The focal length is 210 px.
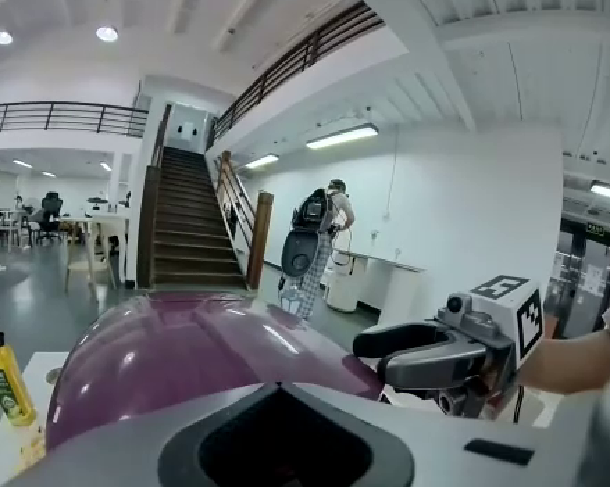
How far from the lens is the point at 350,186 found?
3331 mm

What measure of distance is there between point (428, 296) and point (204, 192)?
4.315 metres

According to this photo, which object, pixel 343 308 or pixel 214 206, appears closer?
pixel 343 308

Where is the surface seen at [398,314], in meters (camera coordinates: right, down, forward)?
(1.035, 0.743, 2.150)

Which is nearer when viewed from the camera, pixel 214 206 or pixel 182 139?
pixel 214 206

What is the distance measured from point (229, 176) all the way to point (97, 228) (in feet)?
8.907

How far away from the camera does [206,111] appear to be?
6428mm

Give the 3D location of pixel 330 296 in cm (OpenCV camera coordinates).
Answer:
(33.6, 68.3, 269.0)

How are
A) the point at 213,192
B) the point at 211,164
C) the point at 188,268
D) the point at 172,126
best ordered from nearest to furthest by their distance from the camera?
the point at 188,268, the point at 213,192, the point at 211,164, the point at 172,126

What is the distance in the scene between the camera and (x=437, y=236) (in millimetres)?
2328

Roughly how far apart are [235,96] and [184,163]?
3275mm

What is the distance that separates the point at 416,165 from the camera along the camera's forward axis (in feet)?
8.501

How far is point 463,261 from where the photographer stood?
2.084 m

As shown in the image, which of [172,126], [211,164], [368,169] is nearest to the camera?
[368,169]

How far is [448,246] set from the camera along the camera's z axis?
2.225 m

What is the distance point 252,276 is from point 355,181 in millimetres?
2128

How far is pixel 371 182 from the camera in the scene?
3057 millimetres

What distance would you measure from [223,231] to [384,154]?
2791 mm

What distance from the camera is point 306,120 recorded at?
3.055 meters

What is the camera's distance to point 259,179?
5.424m

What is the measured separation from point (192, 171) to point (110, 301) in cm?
394.3

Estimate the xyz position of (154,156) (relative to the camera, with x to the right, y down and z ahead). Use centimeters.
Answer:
(-259.8, -168.1, 315.0)
